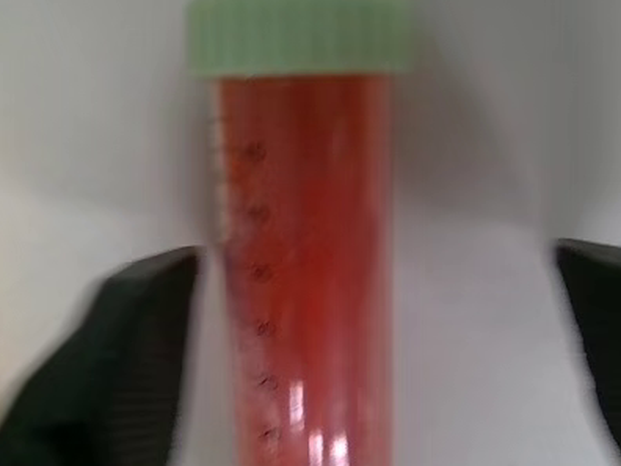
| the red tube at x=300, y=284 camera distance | 9.2 centimetres. |
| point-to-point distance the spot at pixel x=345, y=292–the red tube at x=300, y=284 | 0.7 centimetres. |
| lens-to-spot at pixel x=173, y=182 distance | 11.2 centimetres. |
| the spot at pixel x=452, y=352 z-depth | 11.2 centimetres. |
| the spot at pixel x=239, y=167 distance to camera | 9.0 centimetres. |
